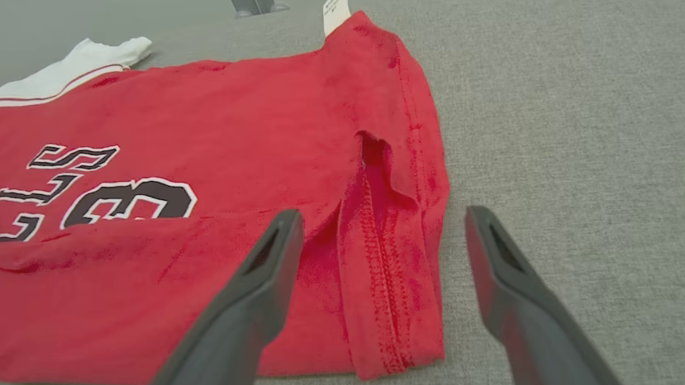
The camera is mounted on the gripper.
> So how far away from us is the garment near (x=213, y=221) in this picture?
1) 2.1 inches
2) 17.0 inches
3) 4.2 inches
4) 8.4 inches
4
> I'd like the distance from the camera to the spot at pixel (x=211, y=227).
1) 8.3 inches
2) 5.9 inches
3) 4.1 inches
1
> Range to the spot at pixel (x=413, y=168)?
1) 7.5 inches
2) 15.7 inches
1
